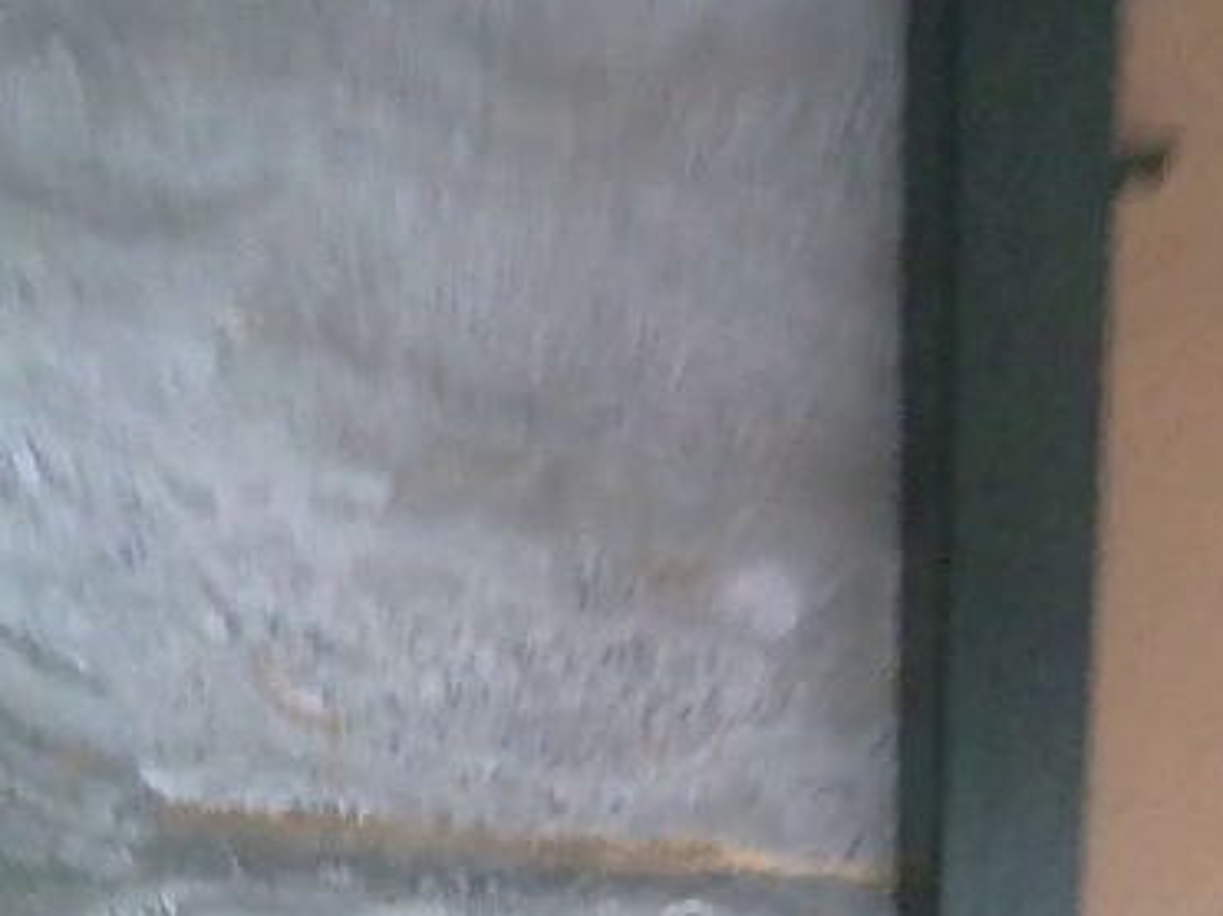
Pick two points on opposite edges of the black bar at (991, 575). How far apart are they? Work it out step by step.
True size ≈ 2.4 cm
Opposite edges: (904, 575), (1092, 577)
Size in the image = √((1092 − 904)² + (577 − 575)²) = 188 px
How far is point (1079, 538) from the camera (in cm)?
15.9
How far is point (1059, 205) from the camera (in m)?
0.150
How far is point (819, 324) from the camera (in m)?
0.161
